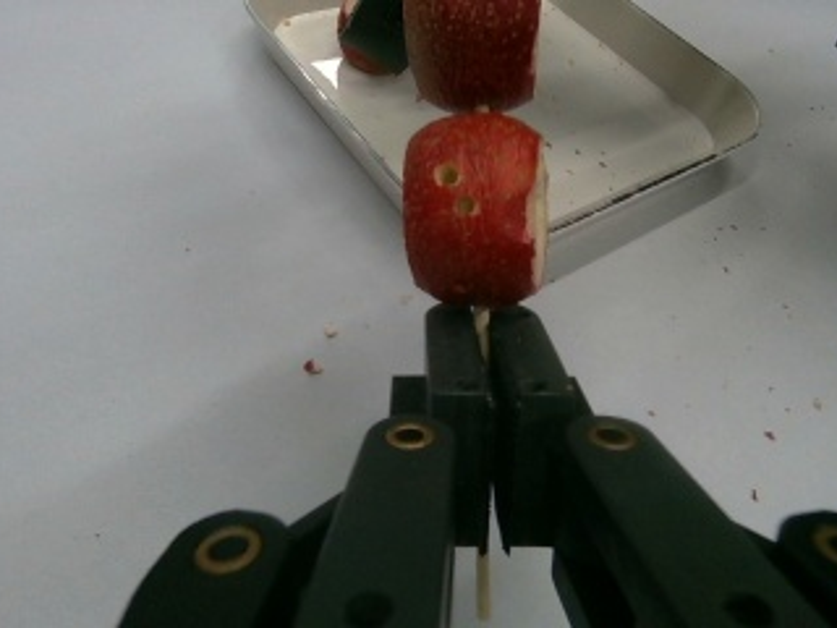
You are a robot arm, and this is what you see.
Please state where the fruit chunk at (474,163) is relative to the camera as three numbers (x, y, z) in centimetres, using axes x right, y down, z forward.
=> 0.8, -2.1, 8.0
